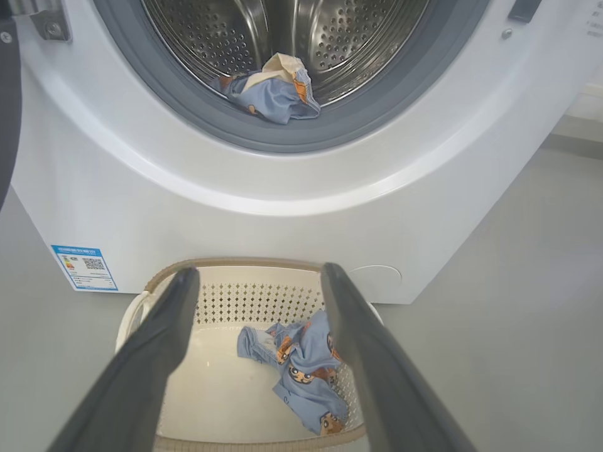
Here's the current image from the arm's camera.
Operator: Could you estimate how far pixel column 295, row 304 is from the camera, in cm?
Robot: About 48.5 cm.
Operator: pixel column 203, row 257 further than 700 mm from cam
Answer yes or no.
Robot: No.
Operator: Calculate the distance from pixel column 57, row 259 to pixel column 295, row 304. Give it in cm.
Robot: About 35.2 cm.
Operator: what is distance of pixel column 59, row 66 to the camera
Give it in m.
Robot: About 0.237 m.
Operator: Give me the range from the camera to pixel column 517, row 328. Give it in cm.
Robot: About 58.2 cm.
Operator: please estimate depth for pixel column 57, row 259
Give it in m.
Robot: About 0.393 m.
